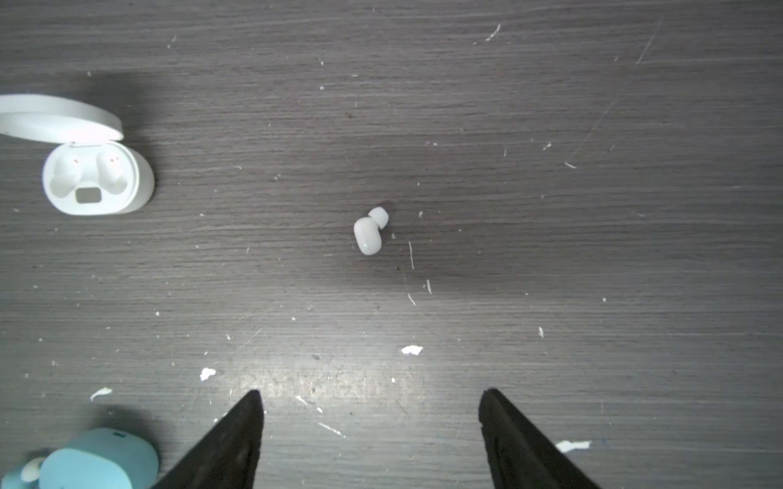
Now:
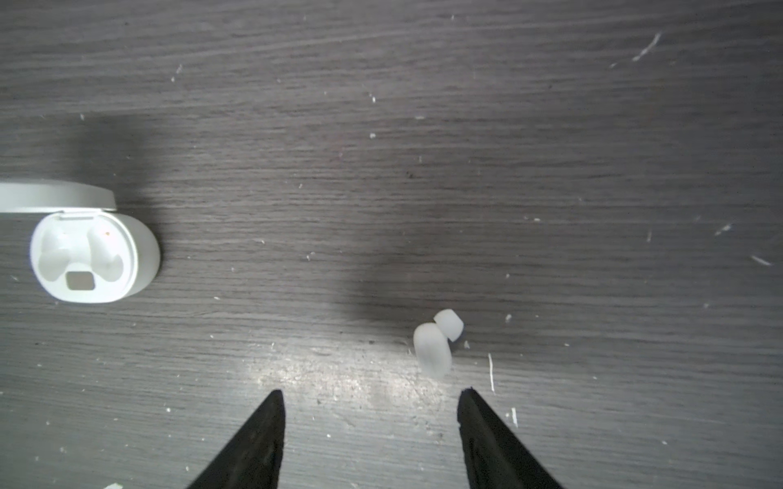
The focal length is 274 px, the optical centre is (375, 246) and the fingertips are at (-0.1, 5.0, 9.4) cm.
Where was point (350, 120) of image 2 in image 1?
[306, 77]
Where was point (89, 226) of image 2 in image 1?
[98, 151]
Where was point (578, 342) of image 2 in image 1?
[467, 227]
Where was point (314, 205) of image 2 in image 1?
[279, 139]
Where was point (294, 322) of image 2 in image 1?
[264, 229]
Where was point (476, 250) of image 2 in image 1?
[396, 167]
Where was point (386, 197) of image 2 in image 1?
[333, 131]
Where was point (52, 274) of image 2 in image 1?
[62, 192]
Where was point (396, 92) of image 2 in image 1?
[337, 58]
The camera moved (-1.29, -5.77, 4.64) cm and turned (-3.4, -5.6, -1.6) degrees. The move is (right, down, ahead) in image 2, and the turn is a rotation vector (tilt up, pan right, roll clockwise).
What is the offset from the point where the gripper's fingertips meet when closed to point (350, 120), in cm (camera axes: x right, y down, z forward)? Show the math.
Match in image 1: (306, 77)
Lens distortion: small, but non-square pixels can throw off triangulation
Depth by eye ≈ 12.3 cm
Right of the camera ≈ -1.1 cm
Down from the camera ≈ -5.3 cm
Offset = (right, down, depth) - fingertips = (-1.1, -5.3, 12.3) - (-0.1, 5.0, 9.4) = (-1.0, -10.3, 2.9) cm
Between the fingers? no
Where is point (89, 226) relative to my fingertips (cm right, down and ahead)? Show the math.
Match in image 1: (98, 151)
Lens distortion: small
Without the rotation = (98, 151) rotated by (3.4, 5.6, 1.6) degrees = (145, 135)
Disparity in y = 135 - 226 = -91 px
Pixels from centre = 135 - 246 = -111 px
Depth = (focal length * move down - pixels from centre * move ahead) / disparity = (274 * (-5.77) - (-111) * 4.64) / (-91) = (-1580.98 - (-515.04)) / (-91) = -1065.94 / (-91) = 11.7 cm
Right of the camera = (x - centre x) * depth / focal length = (89 - 375) * 11.7 / 274 = -12.2 cm
Down from the camera = (y - centre y) * depth / focal length = (226 - 246) * 11.7 / 274 = -0.9 cm
Offset = (right, down, depth) - fingertips = (-12.2, -0.9, 11.7) - (-0.1, 5.0, 9.4) = (-12.1, -5.9, 2.3) cm
Between the fingers? no
